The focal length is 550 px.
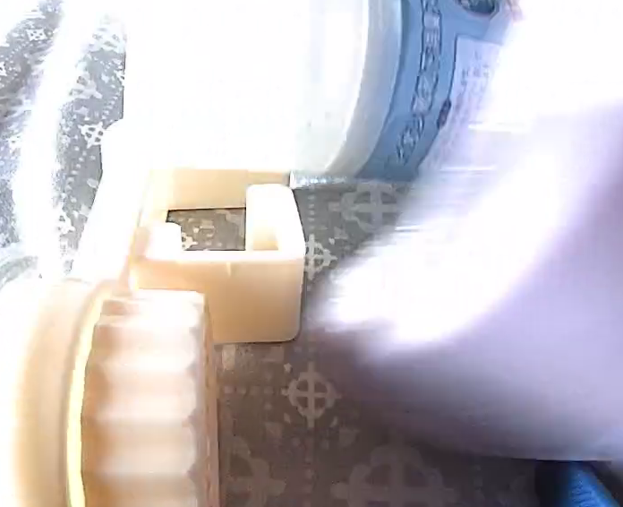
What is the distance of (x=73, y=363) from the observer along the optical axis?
62 mm

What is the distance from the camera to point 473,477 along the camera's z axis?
102 mm

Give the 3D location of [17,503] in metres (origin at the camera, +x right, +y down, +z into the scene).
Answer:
(-0.035, 0.029, 0.053)

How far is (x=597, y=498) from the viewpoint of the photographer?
78mm

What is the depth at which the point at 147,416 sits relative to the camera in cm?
6.3

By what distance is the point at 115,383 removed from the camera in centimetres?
6.4

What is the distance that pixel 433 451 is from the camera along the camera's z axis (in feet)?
0.344

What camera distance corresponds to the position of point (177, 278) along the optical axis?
102mm

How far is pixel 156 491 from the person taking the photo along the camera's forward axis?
0.059 meters

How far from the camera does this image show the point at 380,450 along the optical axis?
105 millimetres
